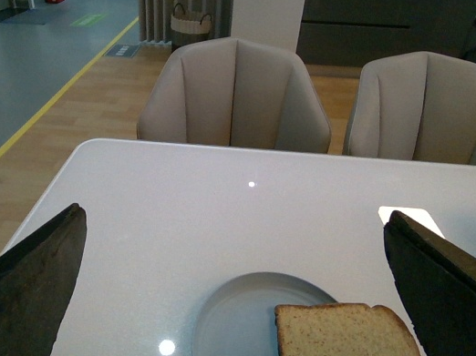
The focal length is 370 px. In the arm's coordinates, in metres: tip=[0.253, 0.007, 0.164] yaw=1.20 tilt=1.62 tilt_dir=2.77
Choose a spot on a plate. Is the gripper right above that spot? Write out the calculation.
Plate: pixel (242, 320)
Spot straight below the gripper: below the picture
Offset right in the picture ~ 0.056 m
Offset up in the picture ~ 0.215 m
Picture right, in the arm's axes = (cos(yaw), sin(yaw)) = (cos(1.20), sin(1.20)) = (0.362, 0.932)
Picture up, in the arm's axes = (-sin(yaw), cos(yaw)) = (-0.932, 0.362)
Move = offset right * picture right + offset up * picture up = 0.056 * (0.362, 0.932) + 0.215 * (-0.932, 0.362) = (-0.180, 0.130) m
Goal = tip + move = (0.253, 0.007) + (-0.180, 0.130) = (0.073, 0.137) m
Length of the move = sqrt((-0.180)**2 + 0.130**2) = 0.222 m
Lined up (within 0.02 m)? 0.222 >= 0.02, so no
